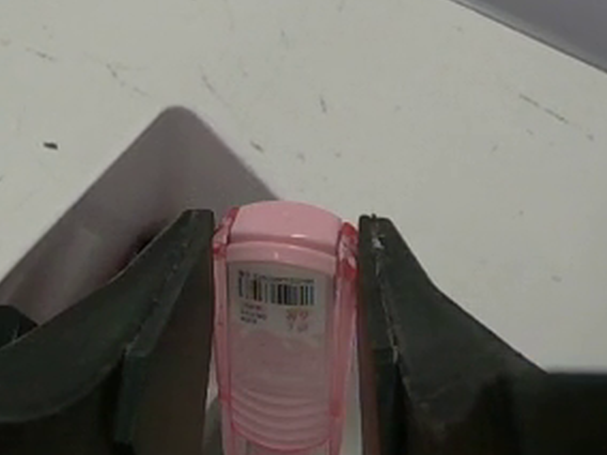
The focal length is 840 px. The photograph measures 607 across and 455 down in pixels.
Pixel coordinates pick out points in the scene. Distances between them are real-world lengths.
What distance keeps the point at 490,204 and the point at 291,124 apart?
0.334 feet

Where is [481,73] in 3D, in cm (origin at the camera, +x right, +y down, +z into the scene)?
(9.8, -8.4, 45.1)

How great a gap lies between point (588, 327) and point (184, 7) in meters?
0.248

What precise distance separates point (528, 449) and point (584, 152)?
0.426 meters

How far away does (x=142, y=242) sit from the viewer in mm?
248

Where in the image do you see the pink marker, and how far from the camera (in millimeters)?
(285, 377), 139 millimeters

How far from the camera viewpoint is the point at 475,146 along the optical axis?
1.374ft

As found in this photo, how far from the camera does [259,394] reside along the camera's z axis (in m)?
0.142

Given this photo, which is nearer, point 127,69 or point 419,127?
point 127,69

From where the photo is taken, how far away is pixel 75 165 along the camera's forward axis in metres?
0.353

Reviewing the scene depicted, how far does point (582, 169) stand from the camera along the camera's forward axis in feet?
1.411

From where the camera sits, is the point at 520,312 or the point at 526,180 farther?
the point at 526,180

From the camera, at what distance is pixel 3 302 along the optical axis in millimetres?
174

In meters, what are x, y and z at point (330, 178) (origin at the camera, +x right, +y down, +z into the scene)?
(0.012, -0.023, 0.384)

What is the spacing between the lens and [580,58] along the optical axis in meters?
0.486

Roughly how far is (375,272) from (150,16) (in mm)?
330

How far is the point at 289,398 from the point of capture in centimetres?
14.2
